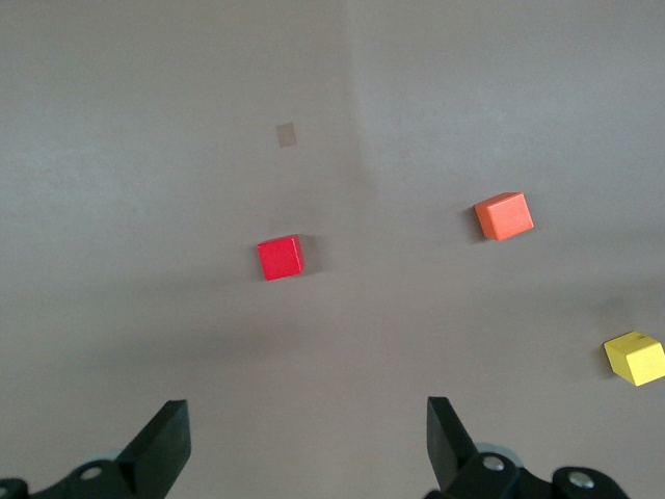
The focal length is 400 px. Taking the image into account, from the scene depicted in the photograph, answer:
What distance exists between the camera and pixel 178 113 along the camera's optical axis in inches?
21.11

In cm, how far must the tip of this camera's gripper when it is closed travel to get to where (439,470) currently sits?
5.6

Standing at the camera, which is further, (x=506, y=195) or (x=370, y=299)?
(x=370, y=299)

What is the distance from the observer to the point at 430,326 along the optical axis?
1.897 feet

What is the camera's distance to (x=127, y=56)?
0.526 meters

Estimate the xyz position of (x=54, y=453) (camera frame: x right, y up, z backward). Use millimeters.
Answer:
(-423, -300, -601)

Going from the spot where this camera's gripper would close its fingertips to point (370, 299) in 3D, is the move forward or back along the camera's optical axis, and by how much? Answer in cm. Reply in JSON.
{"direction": "forward", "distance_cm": 40.8}

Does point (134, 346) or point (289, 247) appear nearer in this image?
point (289, 247)

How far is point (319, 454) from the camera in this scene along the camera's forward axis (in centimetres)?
60.4

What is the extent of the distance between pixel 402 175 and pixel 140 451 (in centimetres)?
48.7

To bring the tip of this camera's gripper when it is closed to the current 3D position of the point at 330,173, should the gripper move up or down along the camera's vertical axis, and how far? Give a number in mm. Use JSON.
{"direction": "up", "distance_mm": 172}

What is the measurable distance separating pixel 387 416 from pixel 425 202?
31.8 centimetres

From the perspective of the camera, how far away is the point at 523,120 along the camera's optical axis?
540mm

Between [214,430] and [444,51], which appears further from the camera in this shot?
[214,430]

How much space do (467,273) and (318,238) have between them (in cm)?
21.5

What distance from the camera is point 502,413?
0.596m

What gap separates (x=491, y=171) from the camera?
0.549 meters

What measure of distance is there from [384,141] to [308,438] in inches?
17.47

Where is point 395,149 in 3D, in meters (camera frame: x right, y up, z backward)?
(0.081, 0.142, -0.544)

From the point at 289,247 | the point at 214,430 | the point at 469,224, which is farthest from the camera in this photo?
the point at 214,430

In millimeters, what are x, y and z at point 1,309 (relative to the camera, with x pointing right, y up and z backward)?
(-479, -79, -572)

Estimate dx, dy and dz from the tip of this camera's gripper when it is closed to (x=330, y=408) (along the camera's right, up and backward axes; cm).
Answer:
(0.3, -16.5, -42.9)

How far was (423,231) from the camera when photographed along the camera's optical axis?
1.836 feet

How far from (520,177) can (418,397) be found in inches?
13.62

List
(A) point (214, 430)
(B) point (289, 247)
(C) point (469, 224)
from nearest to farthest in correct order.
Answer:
(B) point (289, 247), (C) point (469, 224), (A) point (214, 430)

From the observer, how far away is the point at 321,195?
0.552 metres

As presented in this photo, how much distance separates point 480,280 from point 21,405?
69.6 centimetres
